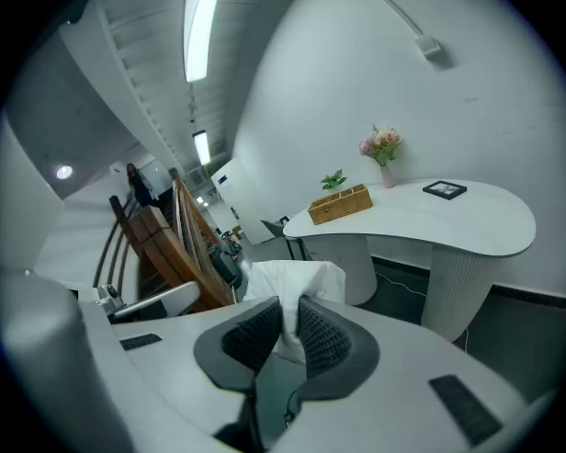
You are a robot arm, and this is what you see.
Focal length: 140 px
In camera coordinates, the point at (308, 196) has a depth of 161 cm.
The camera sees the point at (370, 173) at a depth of 80 cm.
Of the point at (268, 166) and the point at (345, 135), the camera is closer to the point at (345, 135).
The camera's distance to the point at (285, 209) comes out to 245 cm.
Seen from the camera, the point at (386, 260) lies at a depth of 103 cm.
